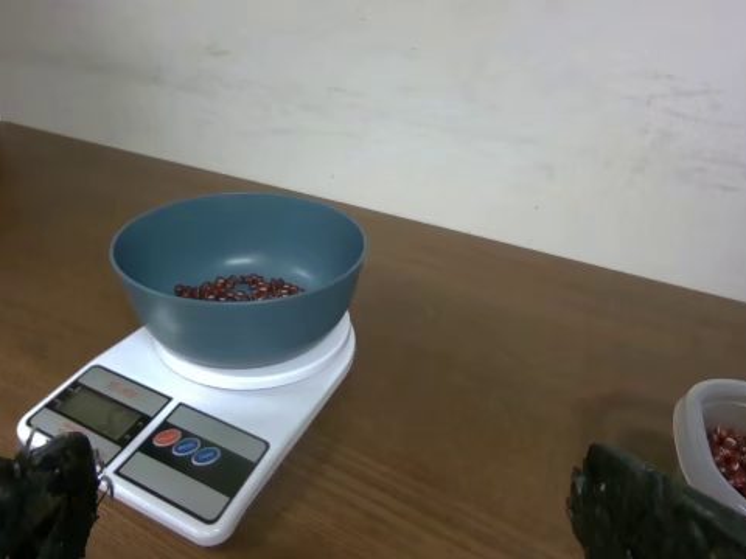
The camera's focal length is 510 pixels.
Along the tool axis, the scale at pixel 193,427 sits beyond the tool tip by 16.4 centimeters.
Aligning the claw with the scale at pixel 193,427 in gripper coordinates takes 9.0 centimeters left and 13.4 centimeters down.
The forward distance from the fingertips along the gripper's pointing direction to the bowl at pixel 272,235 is 32.0 centimeters.
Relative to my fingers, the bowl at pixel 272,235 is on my left.
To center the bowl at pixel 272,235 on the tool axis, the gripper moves 5.9 centimeters left and 6.9 centimeters down.
